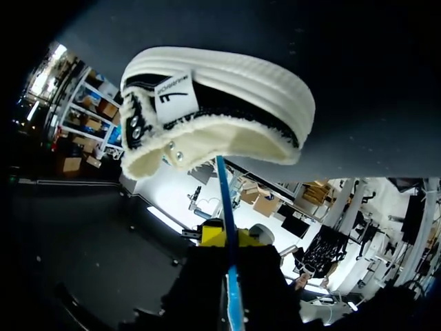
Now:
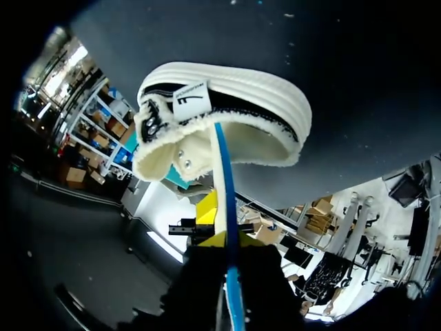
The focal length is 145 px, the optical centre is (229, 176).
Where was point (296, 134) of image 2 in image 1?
[296, 137]
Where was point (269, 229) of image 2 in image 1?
[266, 198]
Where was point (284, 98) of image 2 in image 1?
[285, 95]
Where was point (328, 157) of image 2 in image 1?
[328, 150]
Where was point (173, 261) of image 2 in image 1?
[175, 234]
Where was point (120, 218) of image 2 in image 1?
[120, 197]
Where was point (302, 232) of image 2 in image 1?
[299, 202]
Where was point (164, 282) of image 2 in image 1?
[167, 256]
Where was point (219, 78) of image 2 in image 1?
[207, 68]
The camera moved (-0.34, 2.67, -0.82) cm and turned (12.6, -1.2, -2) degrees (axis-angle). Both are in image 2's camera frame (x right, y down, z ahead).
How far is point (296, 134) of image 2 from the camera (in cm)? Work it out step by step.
Same point in image 1: (296, 137)
Lens distortion: too large to triangulate
Estimated depth ≈ 9.6 cm
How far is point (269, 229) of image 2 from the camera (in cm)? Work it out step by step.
Same point in image 1: (266, 198)
Lens distortion: small
Corrected for the turn = (266, 198) rotated by (-12.6, 1.2, 2) degrees = (270, 234)
Shift in y = 234 - 229 = 5 px, too small to triangulate
Estimated depth ≈ 170.8 cm
